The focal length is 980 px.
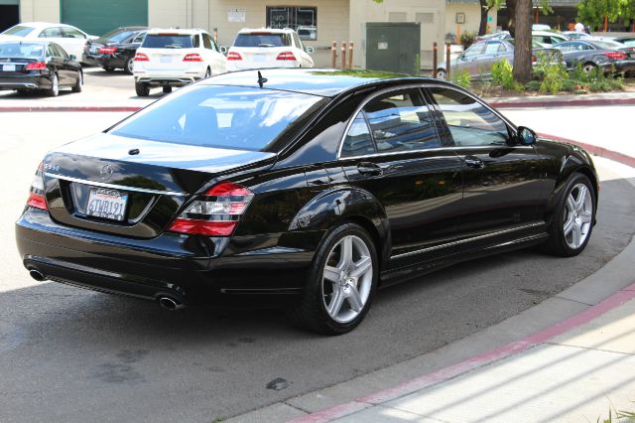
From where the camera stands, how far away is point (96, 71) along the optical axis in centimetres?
3731

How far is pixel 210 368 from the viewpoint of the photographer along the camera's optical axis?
5625 mm

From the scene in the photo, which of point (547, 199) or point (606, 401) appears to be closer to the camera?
point (606, 401)

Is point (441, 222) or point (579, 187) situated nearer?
point (441, 222)

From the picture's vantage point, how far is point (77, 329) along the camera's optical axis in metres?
6.25

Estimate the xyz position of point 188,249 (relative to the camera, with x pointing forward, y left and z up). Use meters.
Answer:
(5.56, 0.73, -0.22)

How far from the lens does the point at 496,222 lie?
7684 mm

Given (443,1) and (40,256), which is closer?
(40,256)

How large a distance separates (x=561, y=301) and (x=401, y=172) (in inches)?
65.6

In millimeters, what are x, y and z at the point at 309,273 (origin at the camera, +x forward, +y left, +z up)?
(5949, 51, -376)

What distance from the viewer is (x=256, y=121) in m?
6.44

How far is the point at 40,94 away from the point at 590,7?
837 inches

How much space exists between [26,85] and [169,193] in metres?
20.6

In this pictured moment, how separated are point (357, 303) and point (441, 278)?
66.6 inches

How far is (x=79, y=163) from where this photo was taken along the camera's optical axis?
5.96 m

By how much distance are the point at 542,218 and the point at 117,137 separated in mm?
3722

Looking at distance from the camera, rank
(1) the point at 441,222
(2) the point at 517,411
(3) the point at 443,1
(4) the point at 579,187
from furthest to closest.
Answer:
(3) the point at 443,1 → (4) the point at 579,187 → (1) the point at 441,222 → (2) the point at 517,411

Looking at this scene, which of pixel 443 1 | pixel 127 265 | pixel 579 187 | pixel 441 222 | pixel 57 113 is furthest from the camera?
pixel 443 1

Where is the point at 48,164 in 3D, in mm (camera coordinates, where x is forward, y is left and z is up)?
(6168, 1692, 296)

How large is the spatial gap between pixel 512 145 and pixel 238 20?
37626 millimetres

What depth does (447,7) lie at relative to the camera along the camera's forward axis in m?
62.9

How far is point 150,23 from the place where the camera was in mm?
43688

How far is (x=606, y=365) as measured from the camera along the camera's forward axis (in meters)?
5.51
